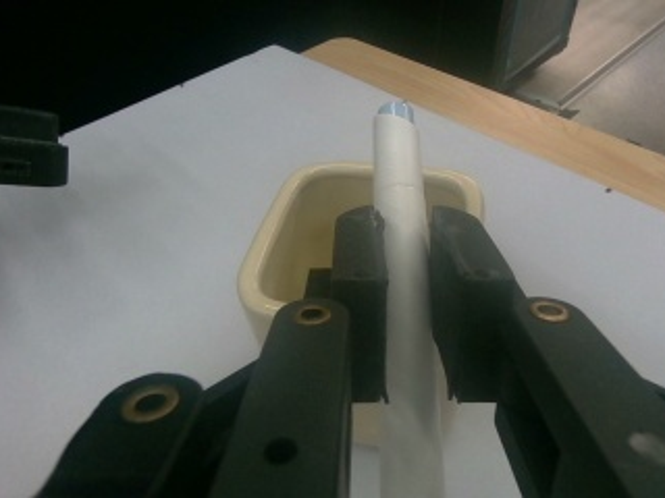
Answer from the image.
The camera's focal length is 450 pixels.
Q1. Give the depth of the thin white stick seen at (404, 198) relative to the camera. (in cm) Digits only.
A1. 10.3

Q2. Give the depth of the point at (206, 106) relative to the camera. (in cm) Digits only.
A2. 45.1

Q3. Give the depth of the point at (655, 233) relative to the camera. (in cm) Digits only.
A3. 28.4

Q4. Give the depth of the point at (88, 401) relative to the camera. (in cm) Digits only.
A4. 25.0

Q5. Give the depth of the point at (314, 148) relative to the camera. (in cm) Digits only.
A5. 38.5

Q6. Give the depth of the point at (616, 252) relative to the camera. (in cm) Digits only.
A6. 27.8

